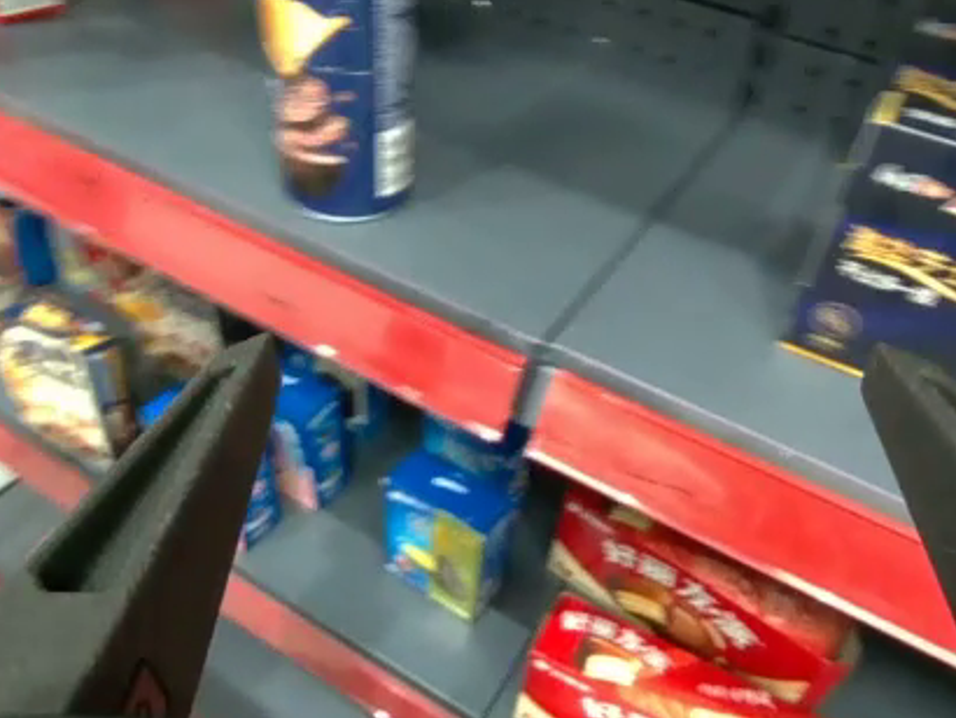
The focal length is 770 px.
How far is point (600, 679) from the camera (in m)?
0.518
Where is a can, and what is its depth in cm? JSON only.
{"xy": [332, 10], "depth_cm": 29.2}
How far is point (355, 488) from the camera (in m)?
0.717
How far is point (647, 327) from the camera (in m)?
0.325
